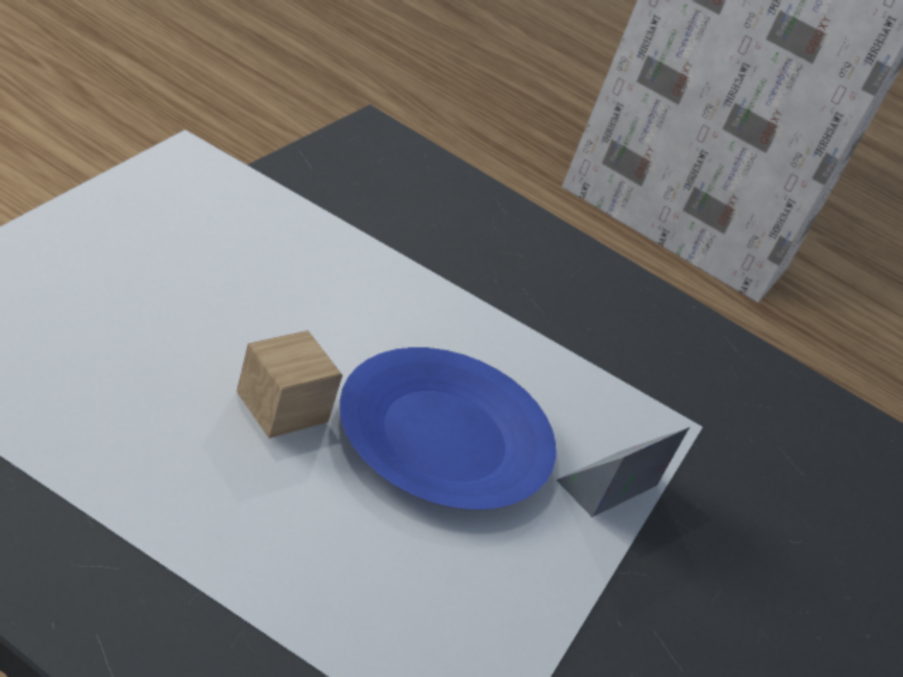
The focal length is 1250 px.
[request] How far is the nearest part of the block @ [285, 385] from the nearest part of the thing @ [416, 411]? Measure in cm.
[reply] 0.5
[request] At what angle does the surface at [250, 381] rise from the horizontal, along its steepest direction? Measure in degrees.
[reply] 90
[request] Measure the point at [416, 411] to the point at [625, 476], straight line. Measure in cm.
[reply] 15.6
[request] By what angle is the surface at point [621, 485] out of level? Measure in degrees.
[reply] 90
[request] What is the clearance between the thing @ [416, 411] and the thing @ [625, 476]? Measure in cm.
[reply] 1.2
